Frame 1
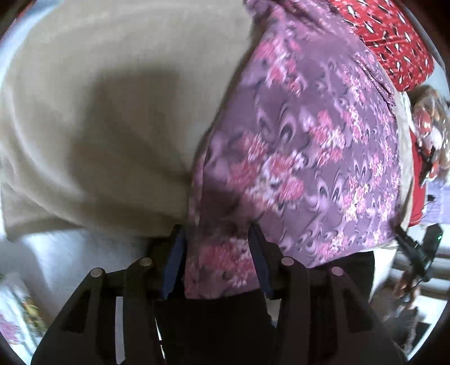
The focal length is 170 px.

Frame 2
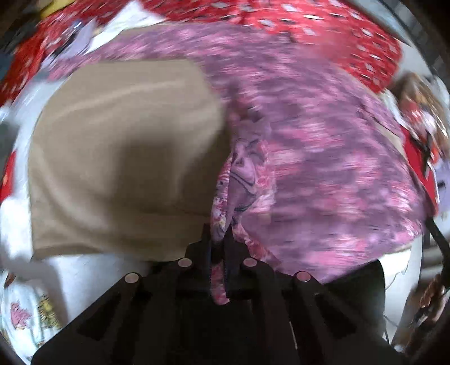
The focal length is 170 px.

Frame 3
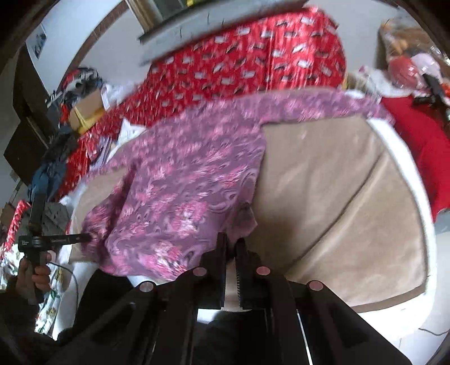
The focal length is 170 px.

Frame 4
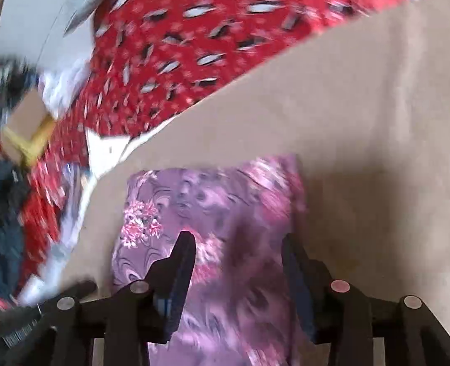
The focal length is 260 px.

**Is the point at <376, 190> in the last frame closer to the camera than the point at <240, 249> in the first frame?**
no

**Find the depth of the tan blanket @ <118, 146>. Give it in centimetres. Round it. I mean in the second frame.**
about 17 cm

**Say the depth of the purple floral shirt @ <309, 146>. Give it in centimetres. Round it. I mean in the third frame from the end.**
about 20 cm

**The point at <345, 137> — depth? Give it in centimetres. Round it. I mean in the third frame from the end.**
about 22 cm

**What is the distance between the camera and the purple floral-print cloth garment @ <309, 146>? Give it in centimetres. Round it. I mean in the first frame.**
about 12 cm

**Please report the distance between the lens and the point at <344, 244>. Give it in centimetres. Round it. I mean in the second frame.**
about 16 cm

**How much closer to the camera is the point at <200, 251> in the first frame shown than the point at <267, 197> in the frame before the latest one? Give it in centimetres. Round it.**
13 cm

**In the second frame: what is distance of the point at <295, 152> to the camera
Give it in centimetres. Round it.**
about 19 cm

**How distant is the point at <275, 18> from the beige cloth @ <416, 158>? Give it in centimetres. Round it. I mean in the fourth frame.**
about 33 cm

